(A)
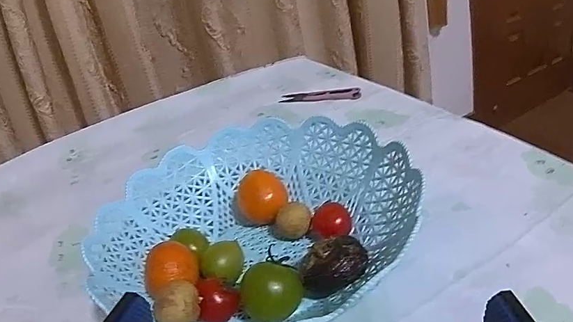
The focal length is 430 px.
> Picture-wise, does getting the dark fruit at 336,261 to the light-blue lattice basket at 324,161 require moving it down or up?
up
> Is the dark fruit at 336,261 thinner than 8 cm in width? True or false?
true
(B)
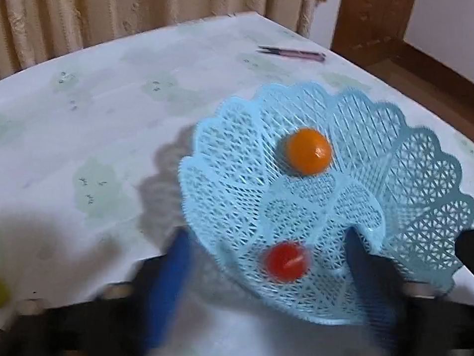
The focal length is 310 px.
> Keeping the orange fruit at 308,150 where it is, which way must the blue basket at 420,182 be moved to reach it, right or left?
left
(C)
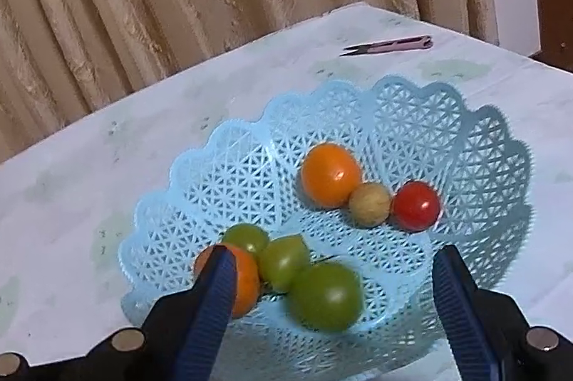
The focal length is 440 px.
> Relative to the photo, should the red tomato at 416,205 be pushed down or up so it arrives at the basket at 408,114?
up
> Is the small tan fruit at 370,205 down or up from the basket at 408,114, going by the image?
down
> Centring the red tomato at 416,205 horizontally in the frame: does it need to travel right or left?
left
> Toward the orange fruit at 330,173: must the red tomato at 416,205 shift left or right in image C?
left
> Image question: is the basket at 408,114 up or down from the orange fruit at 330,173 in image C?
up
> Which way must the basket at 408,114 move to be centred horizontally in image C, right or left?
left
